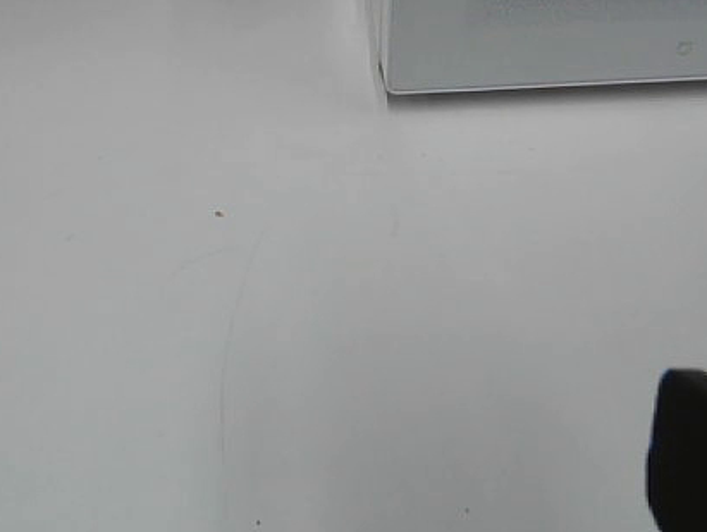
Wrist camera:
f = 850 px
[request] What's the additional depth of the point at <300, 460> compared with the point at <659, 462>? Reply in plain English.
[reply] Something like 27.5 cm.
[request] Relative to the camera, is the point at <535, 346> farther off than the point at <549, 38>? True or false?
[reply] False
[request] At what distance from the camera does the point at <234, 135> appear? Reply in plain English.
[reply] About 53.7 cm.
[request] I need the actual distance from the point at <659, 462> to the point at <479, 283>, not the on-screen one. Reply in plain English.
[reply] I'd say 34.2 cm.
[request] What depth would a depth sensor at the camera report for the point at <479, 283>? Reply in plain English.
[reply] Close to 46.2 cm.
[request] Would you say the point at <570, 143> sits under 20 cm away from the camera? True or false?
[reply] False
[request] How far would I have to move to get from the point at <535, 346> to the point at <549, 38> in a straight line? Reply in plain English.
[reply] The distance is about 19.6 cm.
